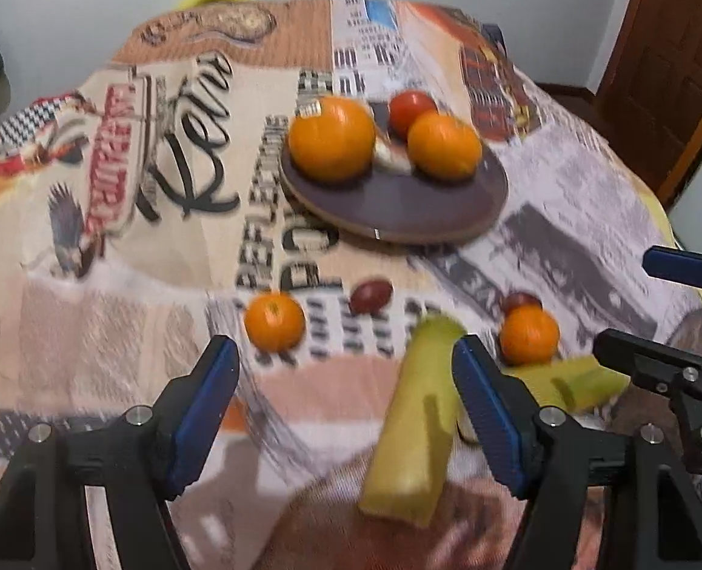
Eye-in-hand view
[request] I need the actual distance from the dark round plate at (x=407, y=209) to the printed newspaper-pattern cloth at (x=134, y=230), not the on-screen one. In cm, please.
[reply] 20.6 centimetres
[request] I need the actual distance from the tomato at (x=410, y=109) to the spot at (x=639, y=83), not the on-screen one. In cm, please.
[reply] 210.9 centimetres
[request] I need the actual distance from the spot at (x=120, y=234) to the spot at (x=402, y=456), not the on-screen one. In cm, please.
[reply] 22.6 centimetres
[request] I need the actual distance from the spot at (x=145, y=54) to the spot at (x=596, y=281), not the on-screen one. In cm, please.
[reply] 59.1 centimetres
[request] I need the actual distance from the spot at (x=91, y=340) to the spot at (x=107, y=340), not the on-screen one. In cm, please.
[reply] 1.1 centimetres
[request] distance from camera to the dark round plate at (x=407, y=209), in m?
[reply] 0.282 metres
